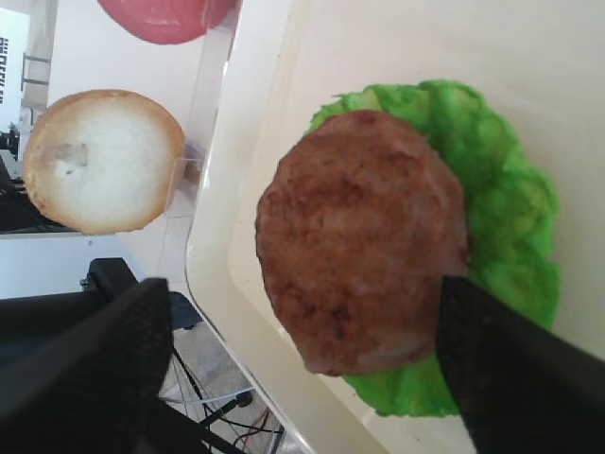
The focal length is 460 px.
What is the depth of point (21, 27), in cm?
260.3
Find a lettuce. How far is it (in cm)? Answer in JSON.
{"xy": [509, 194], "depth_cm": 13.7}
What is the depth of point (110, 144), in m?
0.282
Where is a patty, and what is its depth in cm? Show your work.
Location: (362, 224)
Edge pixels: (351, 113), (372, 372)
Size in pixels = √((372 - 351)² + (372 - 113)²) = 260 px
Physical size ≈ 8.1 cm
Depth = focal length × physical size / size in pixels = 460 × 8.1 / 260 = 14.3 cm
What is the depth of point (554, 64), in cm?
14.5
